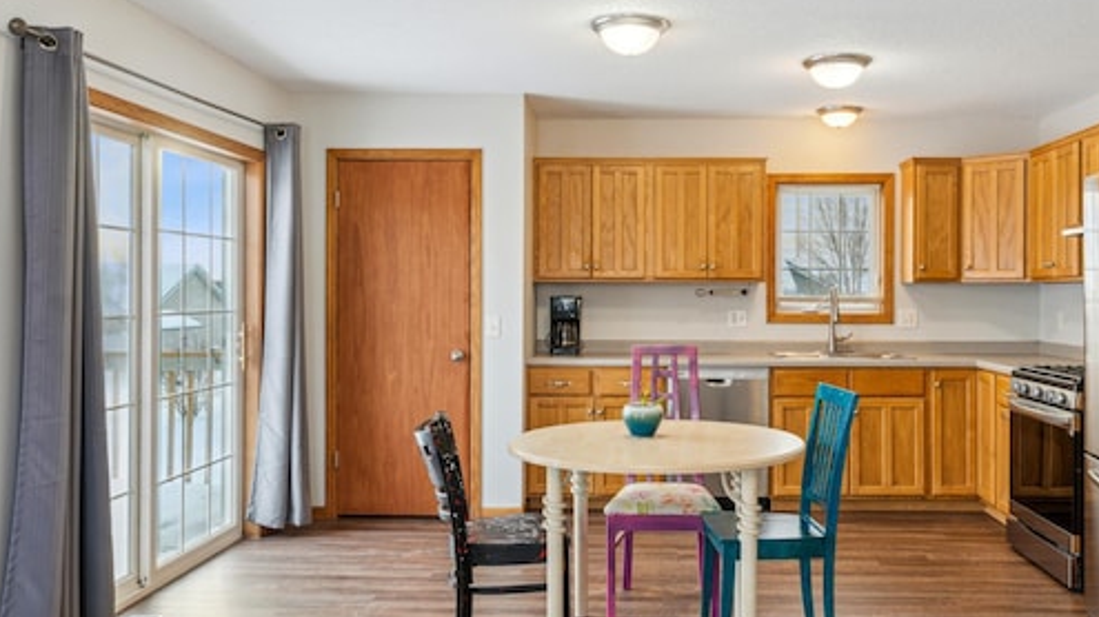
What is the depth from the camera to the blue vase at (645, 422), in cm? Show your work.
Opposite edges: (622, 418), (664, 418)
Actual size across the line of sight ≈ 15.6 cm
Apparent size = 664 - 622 = 42 px
Focal length ≈ 970 px
Distance from the camera = focal length * actual size / apparent size = 970 * 15.6 / 42 = 360.3 cm
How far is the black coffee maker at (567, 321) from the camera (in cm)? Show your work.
Opposite edges: (565, 295), (565, 355)
Actual size across the line of sight ≈ 36.7 cm
Apparent size = 355 - 295 = 60 px
Distance from the camera = focal length * actual size / apparent size = 970 * 36.7 / 60 = 593.3 cm
